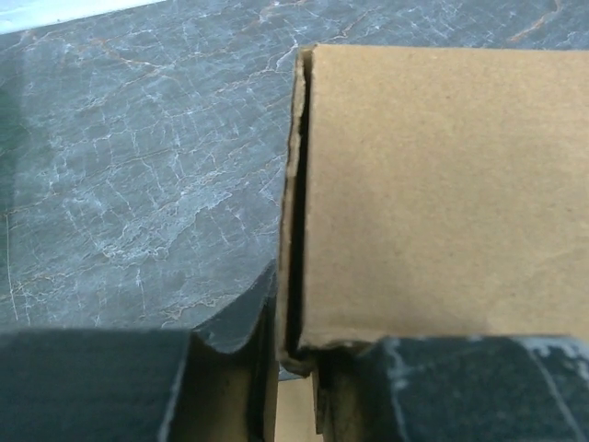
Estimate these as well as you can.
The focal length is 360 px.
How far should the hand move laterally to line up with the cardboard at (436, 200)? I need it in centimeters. Right by 3.4 centimeters
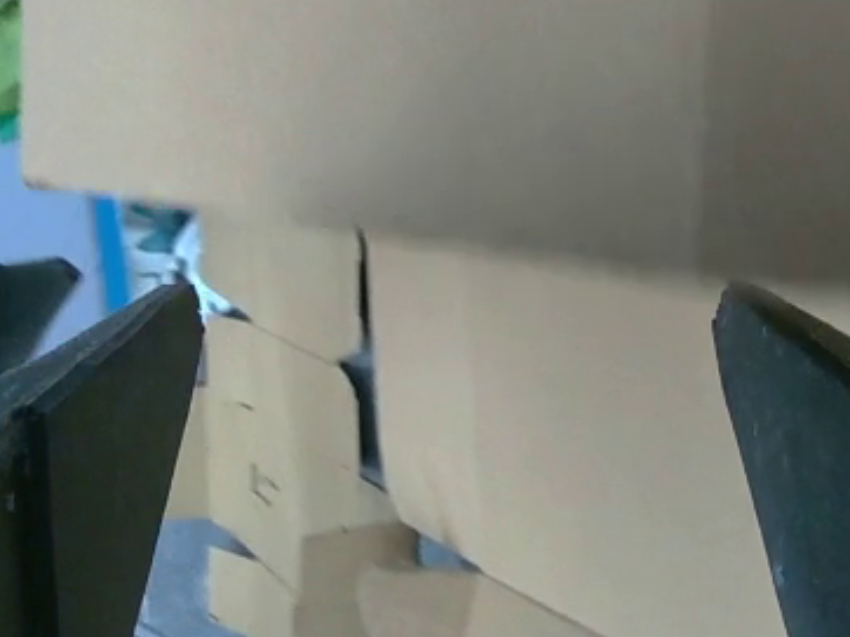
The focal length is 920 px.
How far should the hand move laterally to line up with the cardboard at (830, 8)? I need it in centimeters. Right by 3.6 centimeters
